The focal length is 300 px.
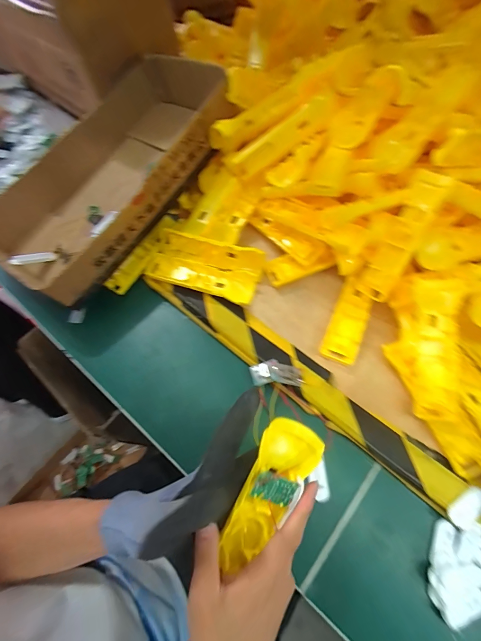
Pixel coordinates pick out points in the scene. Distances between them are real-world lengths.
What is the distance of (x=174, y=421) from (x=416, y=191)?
42.9cm

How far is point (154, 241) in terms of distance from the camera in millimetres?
496

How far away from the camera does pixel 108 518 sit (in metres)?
0.27

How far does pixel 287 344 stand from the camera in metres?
0.42

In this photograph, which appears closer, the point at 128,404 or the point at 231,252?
the point at 128,404

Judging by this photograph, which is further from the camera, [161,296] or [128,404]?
[161,296]

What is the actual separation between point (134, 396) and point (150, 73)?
0.54 meters

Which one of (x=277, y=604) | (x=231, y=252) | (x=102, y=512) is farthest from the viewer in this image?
(x=231, y=252)

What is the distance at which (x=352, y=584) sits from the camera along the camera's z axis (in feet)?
1.06

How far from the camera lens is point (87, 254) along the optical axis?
0.40 meters

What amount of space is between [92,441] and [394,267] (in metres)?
1.11

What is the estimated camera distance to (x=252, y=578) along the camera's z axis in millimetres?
238

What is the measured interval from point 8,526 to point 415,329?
1.670ft

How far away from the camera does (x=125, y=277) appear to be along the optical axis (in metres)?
0.48

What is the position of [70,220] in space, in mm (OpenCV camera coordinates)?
(-286, -168, 513)

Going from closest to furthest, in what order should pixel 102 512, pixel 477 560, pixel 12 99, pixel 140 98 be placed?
pixel 102 512 < pixel 477 560 < pixel 140 98 < pixel 12 99

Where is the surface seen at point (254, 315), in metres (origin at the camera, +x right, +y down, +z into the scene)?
(0.021, -0.007, 0.440)

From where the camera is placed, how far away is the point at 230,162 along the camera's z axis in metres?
0.47

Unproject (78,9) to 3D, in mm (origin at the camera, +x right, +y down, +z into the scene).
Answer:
(-222, -426, 418)

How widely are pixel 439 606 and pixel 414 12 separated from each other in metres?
0.91

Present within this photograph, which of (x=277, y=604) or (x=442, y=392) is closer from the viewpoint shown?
(x=277, y=604)

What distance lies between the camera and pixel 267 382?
1.301 feet

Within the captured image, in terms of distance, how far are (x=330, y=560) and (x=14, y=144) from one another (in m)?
0.91
